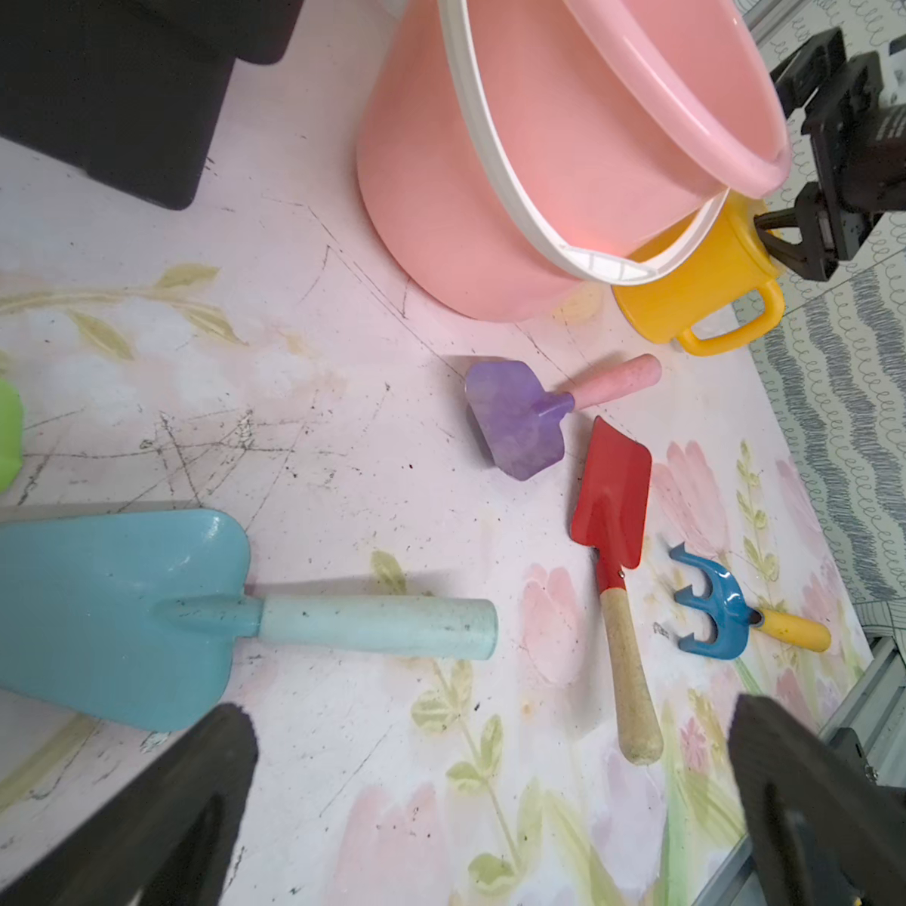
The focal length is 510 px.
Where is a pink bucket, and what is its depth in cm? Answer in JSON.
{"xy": [620, 111], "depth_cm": 20.4}
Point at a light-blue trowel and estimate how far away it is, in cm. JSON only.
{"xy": [97, 614], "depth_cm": 17.3}
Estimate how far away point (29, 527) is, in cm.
16.5
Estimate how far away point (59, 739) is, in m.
0.16
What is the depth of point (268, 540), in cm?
22.3
